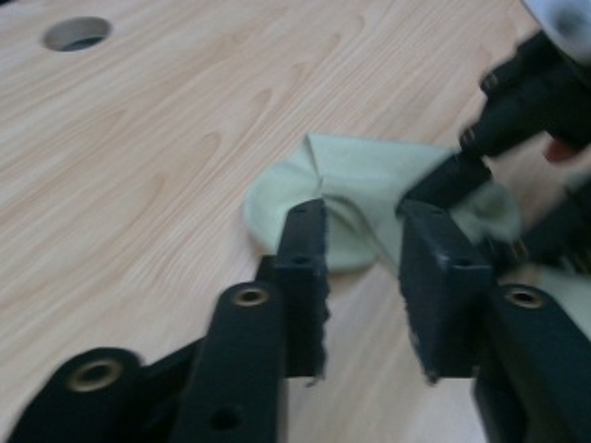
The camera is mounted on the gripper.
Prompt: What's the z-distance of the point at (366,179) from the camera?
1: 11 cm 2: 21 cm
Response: 2

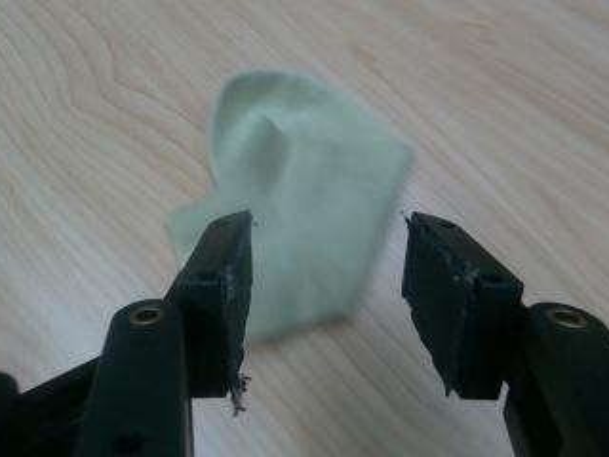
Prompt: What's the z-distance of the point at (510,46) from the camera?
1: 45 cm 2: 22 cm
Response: 2

